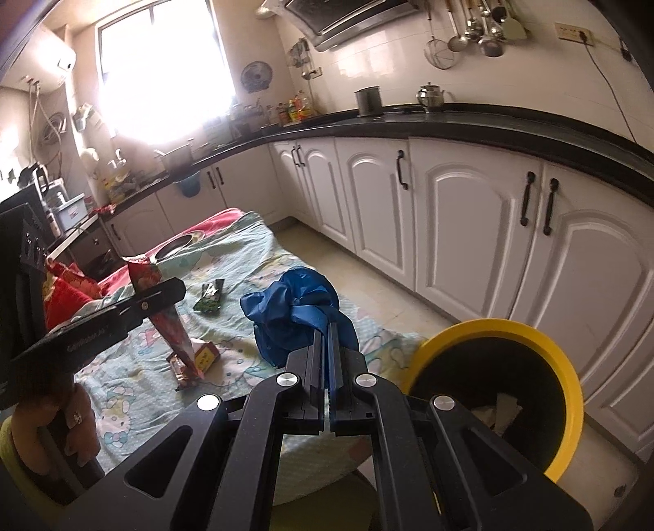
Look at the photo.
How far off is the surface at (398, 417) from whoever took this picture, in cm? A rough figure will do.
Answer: Approximately 6 centimeters
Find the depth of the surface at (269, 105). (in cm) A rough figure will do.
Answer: Approximately 183 centimeters
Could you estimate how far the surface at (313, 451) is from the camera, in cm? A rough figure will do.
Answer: Approximately 19 centimeters
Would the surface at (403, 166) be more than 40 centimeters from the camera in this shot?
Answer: Yep
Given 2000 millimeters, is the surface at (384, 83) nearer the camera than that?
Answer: Yep
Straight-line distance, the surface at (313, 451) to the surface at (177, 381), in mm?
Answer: Approximately 208 millimeters
